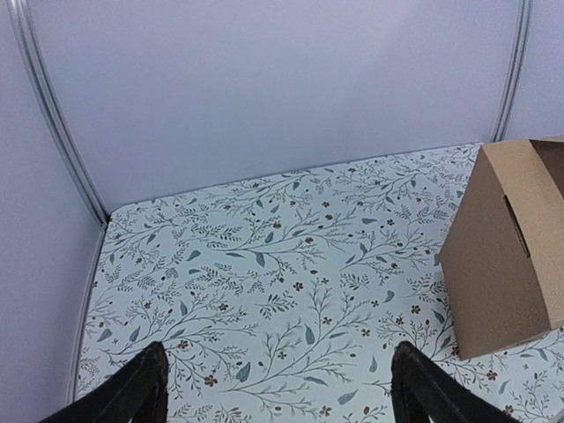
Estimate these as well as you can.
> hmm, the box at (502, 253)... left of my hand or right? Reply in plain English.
With respect to the fingers, the box at (502, 253) is located on the right.
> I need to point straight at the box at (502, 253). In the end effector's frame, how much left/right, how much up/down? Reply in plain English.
To center the box at (502, 253) on the tool axis, the gripper moves 218 millimeters right and 53 millimeters down.
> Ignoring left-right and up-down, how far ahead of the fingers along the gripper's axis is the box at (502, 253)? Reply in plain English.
Along where the gripper points, the separation between its tips and the box at (502, 253) is 134 millimeters.
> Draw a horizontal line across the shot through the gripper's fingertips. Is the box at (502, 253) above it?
Yes.
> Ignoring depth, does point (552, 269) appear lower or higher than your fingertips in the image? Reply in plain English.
Point (552, 269) is higher in the image.
